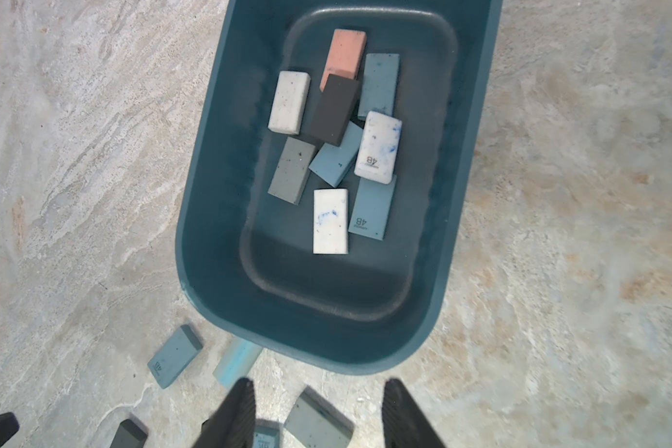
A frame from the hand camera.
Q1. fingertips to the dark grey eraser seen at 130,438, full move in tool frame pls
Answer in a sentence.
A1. 15.8 cm left, 18.8 cm down and 9.9 cm forward to get there.

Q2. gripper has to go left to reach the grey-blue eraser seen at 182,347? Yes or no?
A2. yes

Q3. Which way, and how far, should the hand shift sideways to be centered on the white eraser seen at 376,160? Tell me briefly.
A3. Looks like 3.5 cm right.

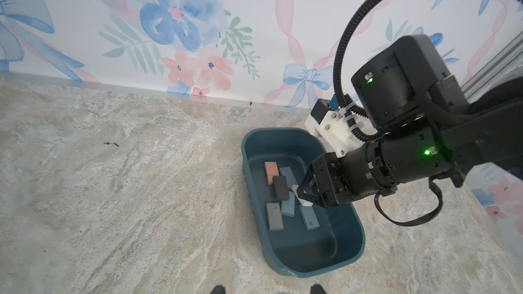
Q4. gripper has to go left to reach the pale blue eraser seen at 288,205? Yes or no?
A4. no

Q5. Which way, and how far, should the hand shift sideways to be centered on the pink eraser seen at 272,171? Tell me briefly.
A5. Looks like 0.6 cm right.

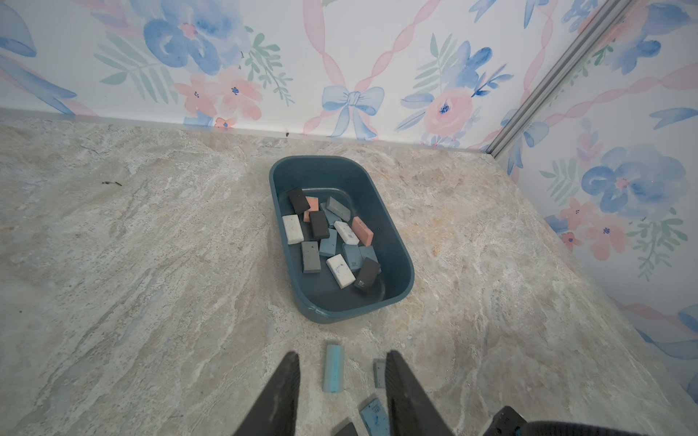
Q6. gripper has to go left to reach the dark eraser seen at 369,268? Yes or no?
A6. no

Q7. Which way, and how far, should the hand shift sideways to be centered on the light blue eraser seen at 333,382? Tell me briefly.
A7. Looks like 1.2 cm left.

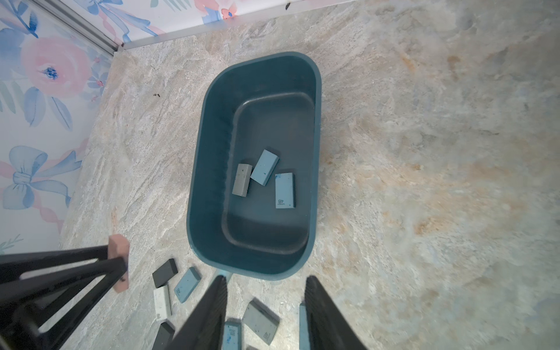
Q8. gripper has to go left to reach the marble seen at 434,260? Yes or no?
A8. no

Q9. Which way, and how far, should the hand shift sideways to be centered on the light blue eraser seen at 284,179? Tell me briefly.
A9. Looks like 2.1 cm right.

